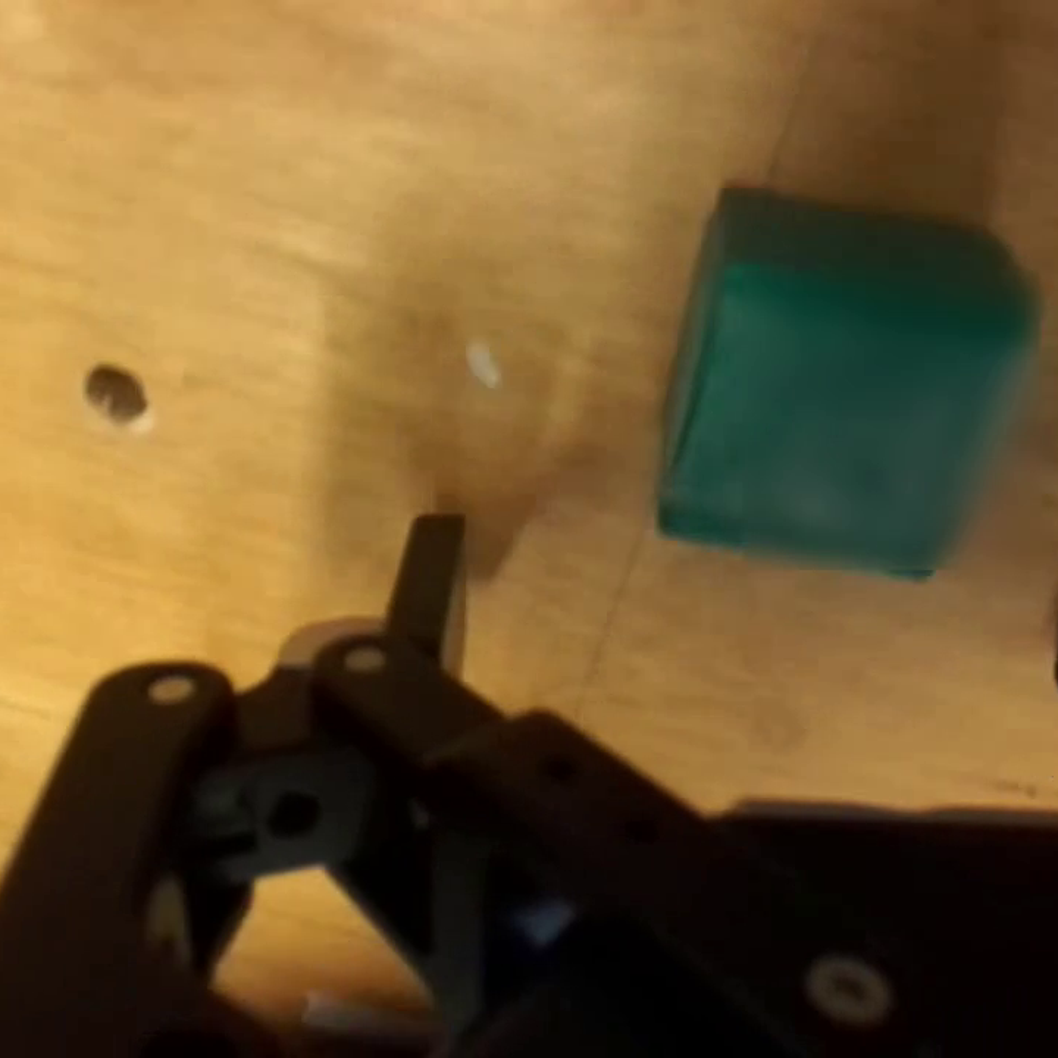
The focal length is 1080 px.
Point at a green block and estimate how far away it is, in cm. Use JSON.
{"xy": [844, 398], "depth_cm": 11.3}
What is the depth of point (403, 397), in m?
0.148
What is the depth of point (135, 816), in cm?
9.0
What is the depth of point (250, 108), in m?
0.131
